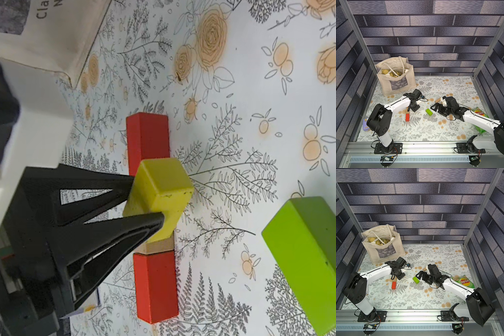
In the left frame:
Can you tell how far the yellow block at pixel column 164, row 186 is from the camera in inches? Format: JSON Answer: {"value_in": 9}
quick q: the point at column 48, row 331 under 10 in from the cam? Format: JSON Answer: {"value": true}
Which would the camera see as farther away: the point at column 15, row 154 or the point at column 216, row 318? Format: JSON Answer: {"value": "point at column 216, row 318"}
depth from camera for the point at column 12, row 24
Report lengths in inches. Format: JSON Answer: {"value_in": 17}
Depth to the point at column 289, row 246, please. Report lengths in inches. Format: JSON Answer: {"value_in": 6}
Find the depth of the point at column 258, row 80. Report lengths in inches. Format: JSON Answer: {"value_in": 9}
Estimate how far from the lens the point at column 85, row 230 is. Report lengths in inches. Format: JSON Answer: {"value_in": 8}
